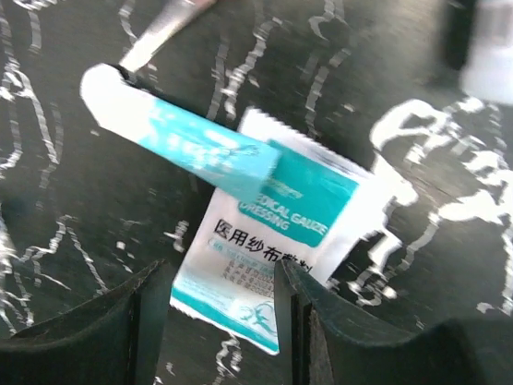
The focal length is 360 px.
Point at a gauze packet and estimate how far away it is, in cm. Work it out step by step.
Location: (319, 202)
Opposite edges: (208, 205), (337, 266)
Apparent size = √((337 − 208)² + (266 − 205)²) = 143 px
Real size ≈ 5.7 cm
Distance from the camera = focal length × real size ÷ apparent size = 360 × 5.7 ÷ 143 = 14.3 cm
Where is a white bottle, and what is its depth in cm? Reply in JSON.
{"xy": [500, 69], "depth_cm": 7.1}
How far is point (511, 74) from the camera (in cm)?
7.1
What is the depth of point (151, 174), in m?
0.148
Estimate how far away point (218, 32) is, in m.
0.118
